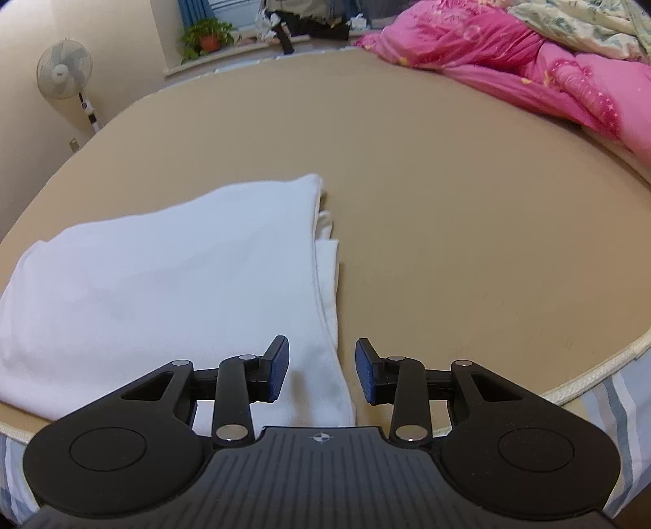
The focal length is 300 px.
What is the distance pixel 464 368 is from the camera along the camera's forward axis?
0.088m

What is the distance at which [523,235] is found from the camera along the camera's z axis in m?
0.261

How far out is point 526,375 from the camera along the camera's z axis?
0.171 meters

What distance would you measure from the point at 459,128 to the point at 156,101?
1.116 meters

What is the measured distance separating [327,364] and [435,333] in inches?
3.20

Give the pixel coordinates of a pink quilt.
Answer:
(529,61)

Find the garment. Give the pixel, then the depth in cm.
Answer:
(163,285), 25.0 cm

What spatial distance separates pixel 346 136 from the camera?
441 mm

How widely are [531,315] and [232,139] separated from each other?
512 millimetres

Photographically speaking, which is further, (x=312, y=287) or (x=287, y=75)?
(x=287, y=75)

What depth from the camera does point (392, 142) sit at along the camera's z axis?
1.358 feet

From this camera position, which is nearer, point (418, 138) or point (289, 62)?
point (418, 138)

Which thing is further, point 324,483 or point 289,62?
point 289,62

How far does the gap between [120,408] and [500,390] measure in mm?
103

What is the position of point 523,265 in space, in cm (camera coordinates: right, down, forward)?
(18.4, -0.6, 23.7)

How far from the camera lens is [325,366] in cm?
18.5

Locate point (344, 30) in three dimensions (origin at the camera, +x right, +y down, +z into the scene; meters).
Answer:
(0.130, -1.479, 1.429)

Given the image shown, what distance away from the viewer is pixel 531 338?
0.619 ft

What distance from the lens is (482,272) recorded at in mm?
237
